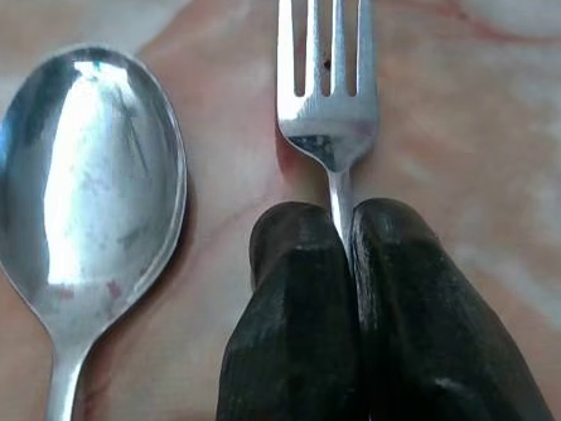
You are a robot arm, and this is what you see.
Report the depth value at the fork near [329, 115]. 5 inches
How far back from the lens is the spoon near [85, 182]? 4 inches
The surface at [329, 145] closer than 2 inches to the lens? no
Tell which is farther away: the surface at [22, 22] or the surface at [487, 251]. the surface at [22, 22]
